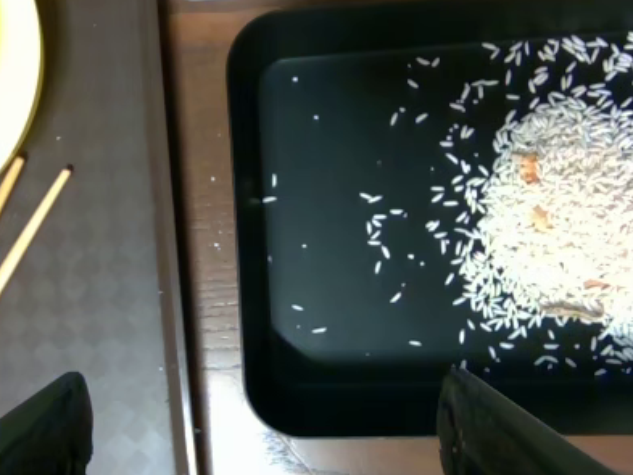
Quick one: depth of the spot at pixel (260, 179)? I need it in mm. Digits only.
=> 264
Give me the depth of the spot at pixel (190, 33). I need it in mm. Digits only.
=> 261
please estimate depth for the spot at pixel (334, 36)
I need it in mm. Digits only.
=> 253
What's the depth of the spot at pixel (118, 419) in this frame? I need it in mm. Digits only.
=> 270
